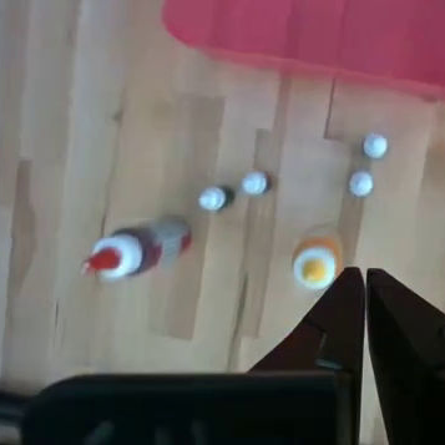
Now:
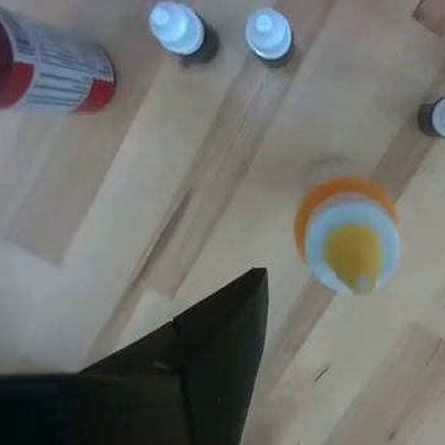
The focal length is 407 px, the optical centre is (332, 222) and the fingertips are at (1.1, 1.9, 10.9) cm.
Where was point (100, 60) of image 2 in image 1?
[183, 227]
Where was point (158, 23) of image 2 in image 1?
[204, 202]
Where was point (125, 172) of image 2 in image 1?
[209, 277]
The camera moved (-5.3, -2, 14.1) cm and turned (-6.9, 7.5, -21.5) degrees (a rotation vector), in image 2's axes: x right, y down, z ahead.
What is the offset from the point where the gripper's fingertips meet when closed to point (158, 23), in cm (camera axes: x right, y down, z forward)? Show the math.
Same point in image 1: (204, 202)
Lens distortion: small
Without the rotation = (204, 202) rotated by (6.9, -7.5, 21.5) degrees = (168, 92)
Parallax in y = 92 - 23 = 69 px
Pixels from centre = 92 - 222 = -130 px
Depth = (focal length * move down - pixels from centre * move ahead) / parallax = (407 * (-2) - (-130) * 14.1) / 69 = (-814 - (-1833)) / 69 = 1019 / 69 = 14.8 cm
Right of the camera = (x - centre x) * depth / focal length = (158 - 332) * 14.8 / 407 = -6.3 cm
Down from the camera = (y - centre y) * depth / focal length = (23 - 222) * 14.8 / 407 = -7.2 cm
From the fingertips = (right, down, depth) - fingertips = (-6.3, -7.2, 14.8) - (1.1, 1.9, 10.9) = (-7.4, -9.1, 3.9) cm
Would closing now pinch that exact spot? no
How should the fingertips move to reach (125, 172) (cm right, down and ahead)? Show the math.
Same point in image 1: (209, 277)
Lens distortion: small, but the parallax is too slight for a reliable depth
Estimated depth ≈ 20.0 cm
Right of the camera = (x - centre x) * depth / focal length = (125 - 332) * 20.0 / 407 = -10.2 cm
Down from the camera = (y - centre y) * depth / focal length = (172 - 222) * 20.0 / 407 = -2.5 cm
From the fingertips = (right, down, depth) - fingertips = (-10.2, -2.5, 20.0) - (1.1, 1.9, 10.9) = (-11.3, -4.4, 9.1) cm
Would closing now pinch that exact spot? no
